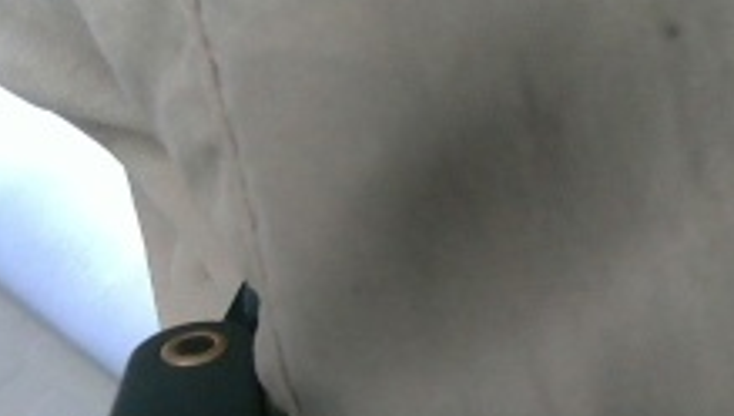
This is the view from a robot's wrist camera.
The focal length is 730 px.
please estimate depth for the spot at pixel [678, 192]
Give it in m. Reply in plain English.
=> It's roughly 0.059 metres from the lens.
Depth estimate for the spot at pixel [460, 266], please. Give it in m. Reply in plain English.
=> That's 0.064 metres.
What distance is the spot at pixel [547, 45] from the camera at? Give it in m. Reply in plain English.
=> About 0.060 metres from the camera.
